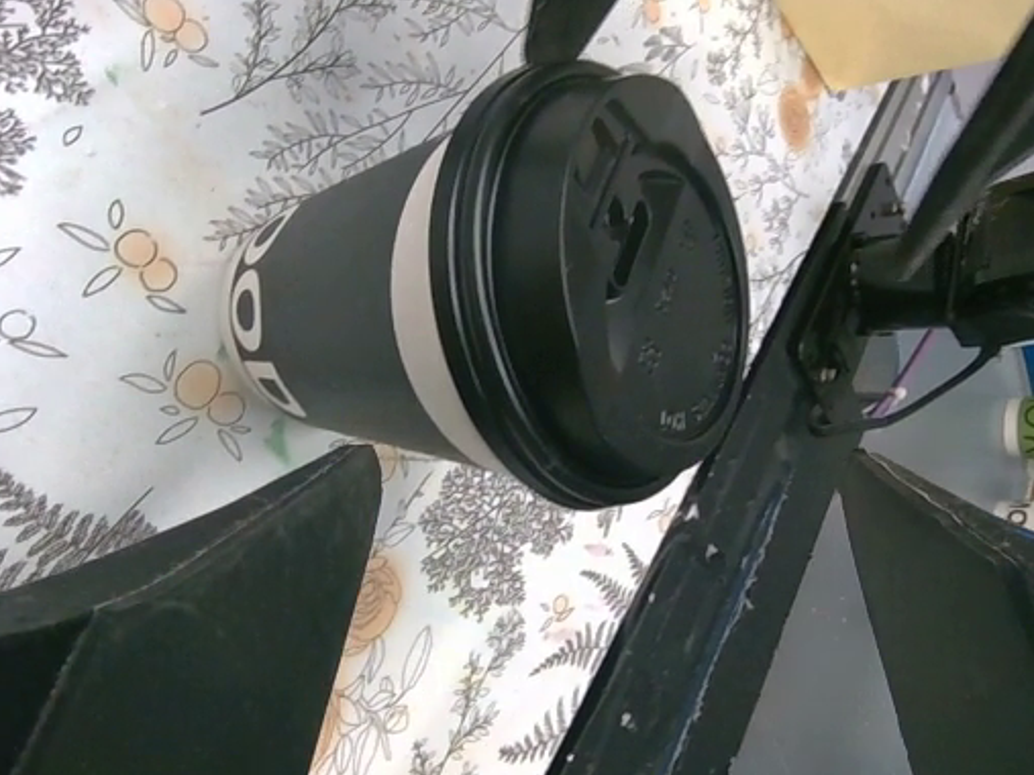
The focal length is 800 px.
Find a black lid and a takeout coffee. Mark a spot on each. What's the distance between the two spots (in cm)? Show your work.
Black lid: at (590, 245), depth ≈ 13.5 cm
Takeout coffee: at (514, 300), depth ≈ 13.2 cm
Gap in the image plane ≈ 1.6 cm
Depth gap = 13.5 − 13.2 = 0.3 cm
Distance = √(gap in the image plane² + depth gap²) = √(1.6² + 0.3²) = 1.6 cm
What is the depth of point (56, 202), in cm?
18.2
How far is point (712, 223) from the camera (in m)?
0.18
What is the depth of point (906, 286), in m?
0.49
